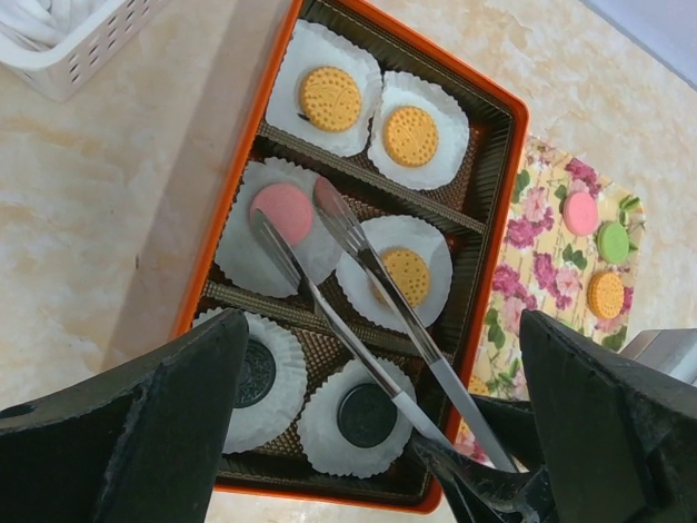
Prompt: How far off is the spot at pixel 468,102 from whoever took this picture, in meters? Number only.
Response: 0.386

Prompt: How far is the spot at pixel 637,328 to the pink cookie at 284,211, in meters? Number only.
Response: 0.414

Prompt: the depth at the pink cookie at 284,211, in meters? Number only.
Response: 0.343

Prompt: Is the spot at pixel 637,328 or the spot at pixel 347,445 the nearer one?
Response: spot at pixel 347,445

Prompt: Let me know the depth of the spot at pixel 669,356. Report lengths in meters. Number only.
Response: 0.153

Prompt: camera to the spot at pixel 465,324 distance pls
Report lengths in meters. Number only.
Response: 0.359

